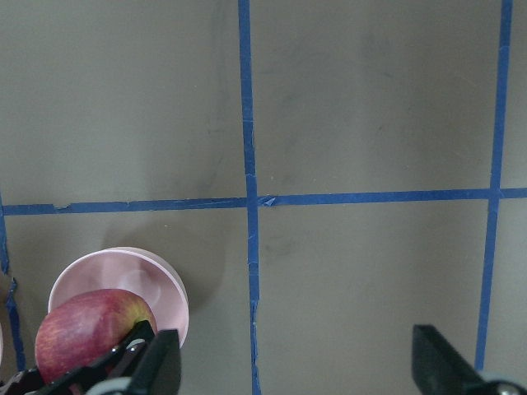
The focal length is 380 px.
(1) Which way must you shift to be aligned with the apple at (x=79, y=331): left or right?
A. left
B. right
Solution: A
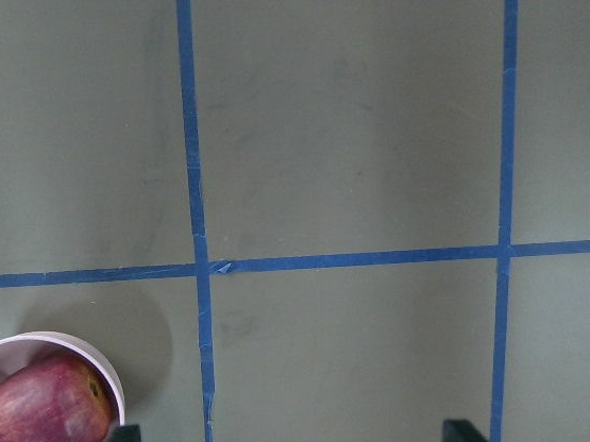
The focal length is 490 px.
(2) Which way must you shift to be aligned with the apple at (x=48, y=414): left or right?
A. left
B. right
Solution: A
